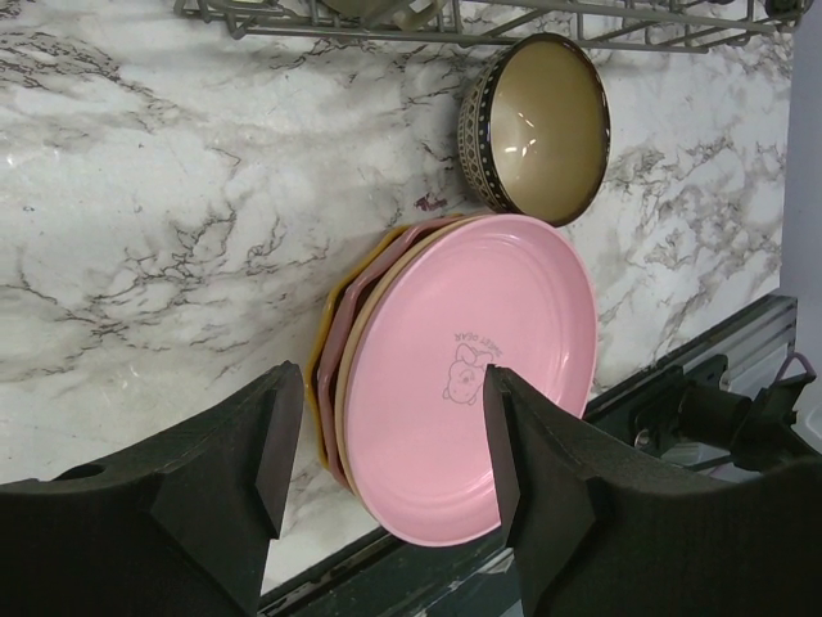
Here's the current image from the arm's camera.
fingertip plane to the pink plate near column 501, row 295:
13 centimeters
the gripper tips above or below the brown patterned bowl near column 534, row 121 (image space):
below
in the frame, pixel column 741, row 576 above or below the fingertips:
below
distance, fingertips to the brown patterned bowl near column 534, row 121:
27 centimeters
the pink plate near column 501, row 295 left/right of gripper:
right
